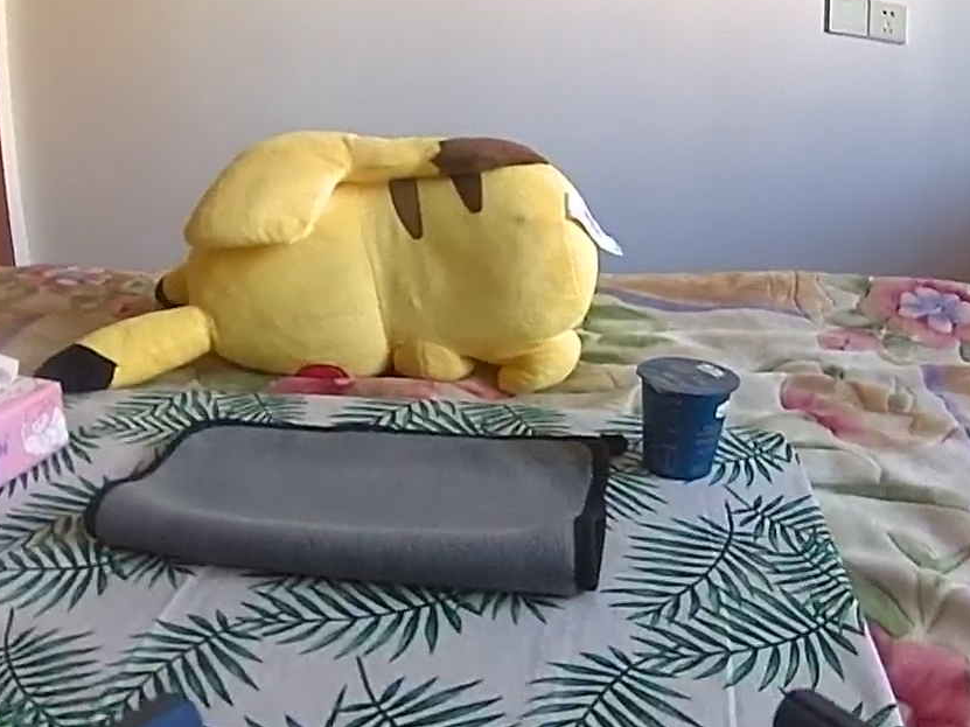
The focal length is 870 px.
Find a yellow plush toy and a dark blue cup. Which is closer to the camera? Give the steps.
Yellow plush toy: at (361, 254), depth ~ 72.8 cm
Dark blue cup: at (685, 397), depth ~ 52.8 cm
Compare the depths: 52.8 < 72.8
Answer: dark blue cup
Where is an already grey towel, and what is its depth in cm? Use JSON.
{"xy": [322, 502], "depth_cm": 50.0}
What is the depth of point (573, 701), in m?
0.371
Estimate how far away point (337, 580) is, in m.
0.449
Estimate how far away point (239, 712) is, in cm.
35.7
